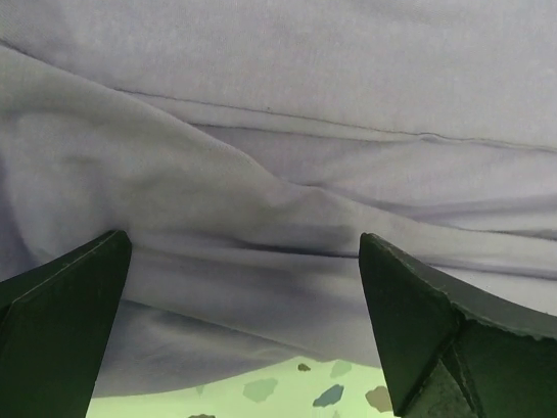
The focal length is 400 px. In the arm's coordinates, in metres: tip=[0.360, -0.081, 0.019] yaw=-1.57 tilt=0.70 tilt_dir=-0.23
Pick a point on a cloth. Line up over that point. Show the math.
Cloth: pixel (97, 52)
Going straight down, the gripper lands at: (240, 239)
Offset right in the image ~ -0.049 m
Offset up in the image ~ 0.068 m
Image right, in the arm's axes = (cos(yaw), sin(yaw)) = (cos(-1.57), sin(-1.57)) = (0.001, -1.000)
Image up, in the arm's axes = (-sin(yaw), cos(yaw)) = (1.000, 0.001)
Move = offset right * image right + offset up * image up = -0.049 * (0.001, -1.000) + 0.068 * (1.000, 0.001) = (0.068, 0.049) m
Goal = tip + move = (0.360, -0.081) + (0.068, 0.049) = (0.428, -0.032) m
Length of the move = sqrt(0.068**2 + 0.049**2) = 0.084 m
Lined up before moving (within 0.02 m)? 0.084 >= 0.02, so no
